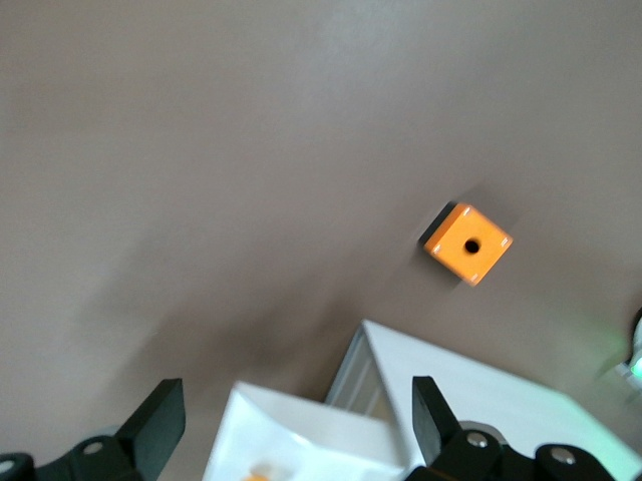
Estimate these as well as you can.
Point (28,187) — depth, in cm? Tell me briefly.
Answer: 50.9 centimetres.
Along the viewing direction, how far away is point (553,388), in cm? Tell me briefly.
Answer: Estimated at 61.5 centimetres.
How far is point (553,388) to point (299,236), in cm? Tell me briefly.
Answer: The distance is about 47.4 centimetres.
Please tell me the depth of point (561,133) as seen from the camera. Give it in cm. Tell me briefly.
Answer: Depth: 52.4 centimetres.
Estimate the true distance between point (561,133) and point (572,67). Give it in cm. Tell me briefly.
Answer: About 8.4 centimetres, straight-line.
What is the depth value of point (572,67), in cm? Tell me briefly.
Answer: Approximately 50.4 centimetres.
